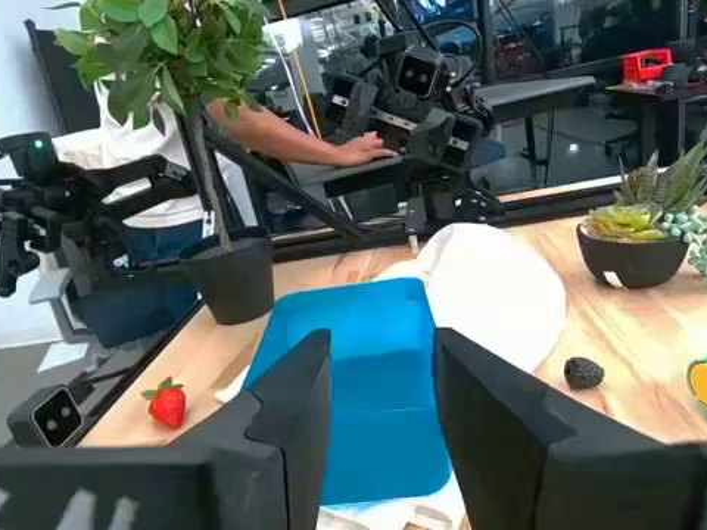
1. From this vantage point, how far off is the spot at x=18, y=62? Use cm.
251.8 cm.
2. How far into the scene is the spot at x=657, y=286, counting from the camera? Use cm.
47.8 cm.
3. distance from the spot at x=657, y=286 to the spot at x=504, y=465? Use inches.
19.5 in.
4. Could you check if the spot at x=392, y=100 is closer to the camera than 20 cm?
No.
